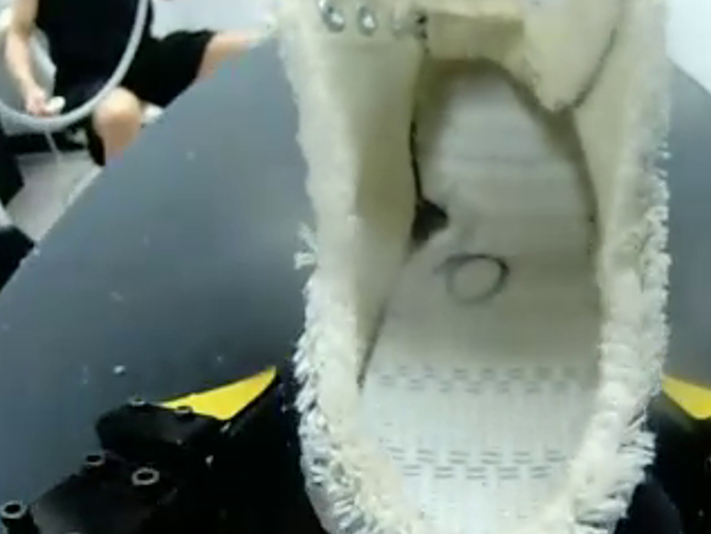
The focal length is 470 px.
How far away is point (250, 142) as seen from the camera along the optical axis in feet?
0.820

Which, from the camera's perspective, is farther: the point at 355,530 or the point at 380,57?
the point at 380,57

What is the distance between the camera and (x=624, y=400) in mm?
69

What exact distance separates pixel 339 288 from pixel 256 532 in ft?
0.215

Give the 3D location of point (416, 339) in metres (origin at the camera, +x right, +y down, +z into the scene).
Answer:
(0.016, 0.020, 0.130)

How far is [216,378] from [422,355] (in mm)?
63

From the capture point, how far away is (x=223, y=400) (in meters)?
0.098

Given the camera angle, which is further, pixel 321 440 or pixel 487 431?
pixel 487 431

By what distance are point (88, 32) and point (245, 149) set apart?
1.053 meters

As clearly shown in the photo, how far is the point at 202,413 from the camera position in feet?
0.290

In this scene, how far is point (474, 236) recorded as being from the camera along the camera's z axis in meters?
0.159

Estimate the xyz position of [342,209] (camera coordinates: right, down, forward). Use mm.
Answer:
(-3, -12, 101)

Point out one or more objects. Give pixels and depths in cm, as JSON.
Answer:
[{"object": "shoe", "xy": [476, 247], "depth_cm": 15.5}]

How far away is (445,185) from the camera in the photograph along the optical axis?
0.179 metres

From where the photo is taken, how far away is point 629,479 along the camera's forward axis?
0.061 metres

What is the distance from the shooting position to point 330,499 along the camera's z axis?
0.076 metres

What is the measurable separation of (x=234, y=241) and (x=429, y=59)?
10.6 centimetres

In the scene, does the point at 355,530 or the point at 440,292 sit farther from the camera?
the point at 440,292
